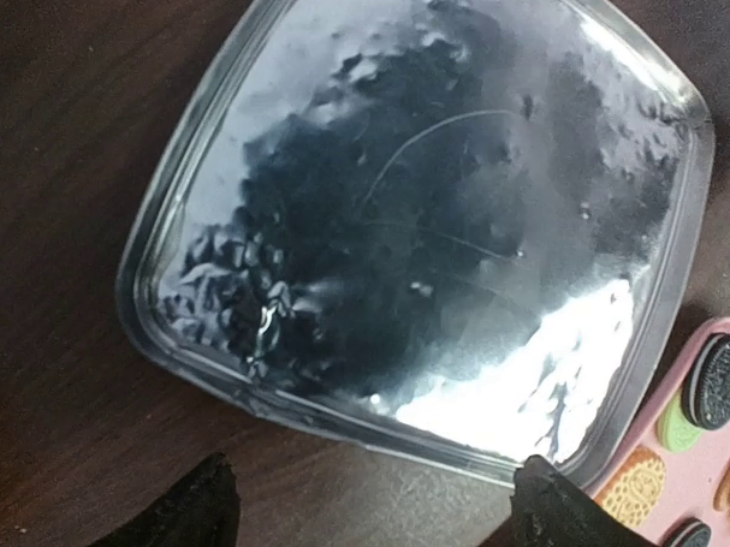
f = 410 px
Is the black sandwich cookie at (714, 385) still farther away than 2 centimetres along the line the tool tip is pointing?
1: No
2: Yes
2
Where does the black sandwich cookie at (714, 385) sit, left or right, with respect to the gripper?
1: left
2: right
2
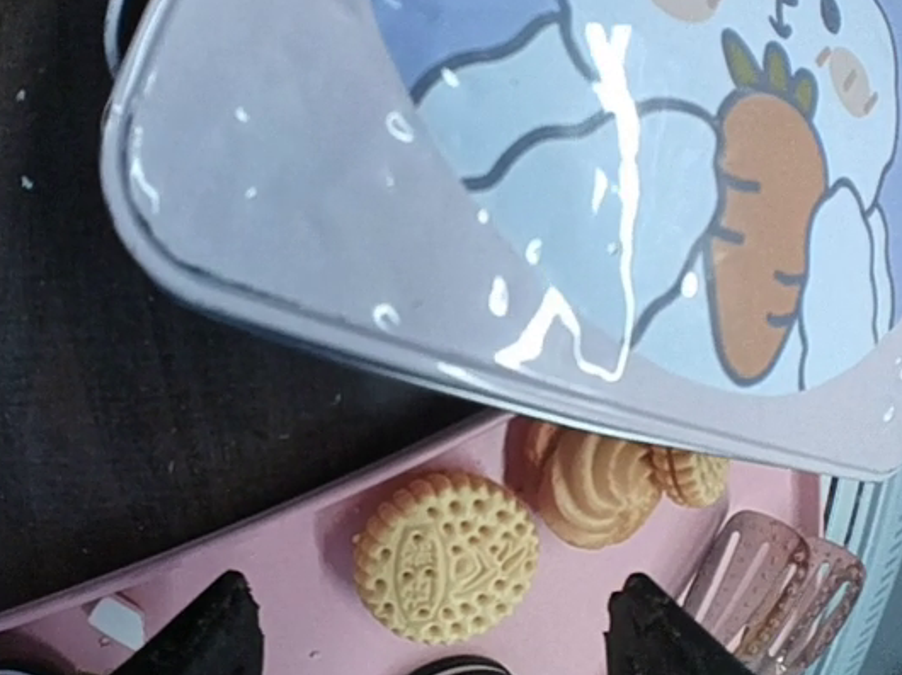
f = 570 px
Where does the tray at (329, 652) sit, left or right, with respect to the gripper?
1: right
2: left
2
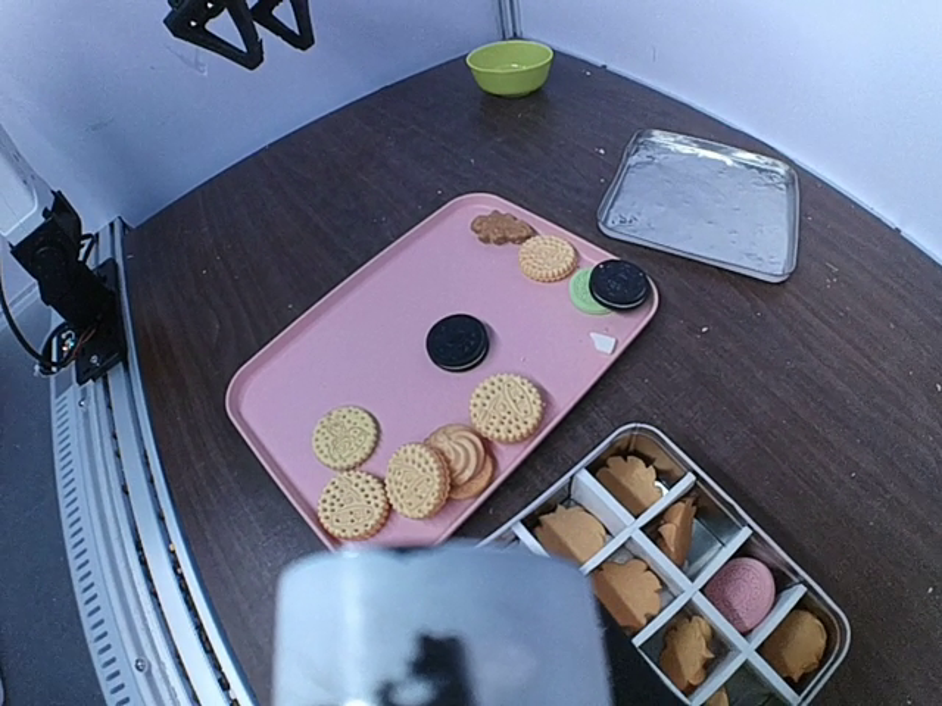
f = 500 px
Where does the tray at (355, 349) sit, left or right, with respect to the gripper?
1: left
2: right
1
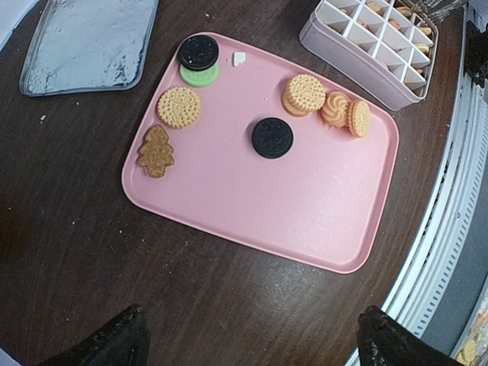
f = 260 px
Where does the tray at (307, 206) sit, left or right, with respect to the gripper?
1: left
2: right
2
